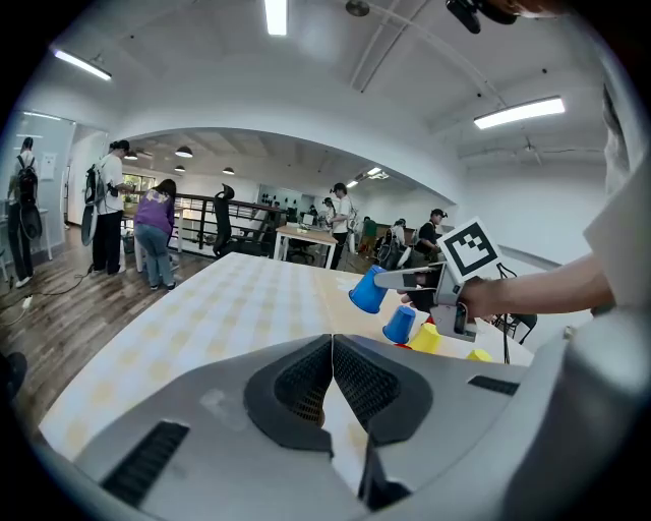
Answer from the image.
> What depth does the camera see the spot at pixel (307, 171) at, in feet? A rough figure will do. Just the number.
14
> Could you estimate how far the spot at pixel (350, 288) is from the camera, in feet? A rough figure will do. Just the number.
2
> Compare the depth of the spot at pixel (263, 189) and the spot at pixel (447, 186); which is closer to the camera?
spot at pixel (447, 186)
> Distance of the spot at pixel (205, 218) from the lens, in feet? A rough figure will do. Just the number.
7
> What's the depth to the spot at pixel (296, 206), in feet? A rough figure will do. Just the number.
15
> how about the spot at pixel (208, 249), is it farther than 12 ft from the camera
nope
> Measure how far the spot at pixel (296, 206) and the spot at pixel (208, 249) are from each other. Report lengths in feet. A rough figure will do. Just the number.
10
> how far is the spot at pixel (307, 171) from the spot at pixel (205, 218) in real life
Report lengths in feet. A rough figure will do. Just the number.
11
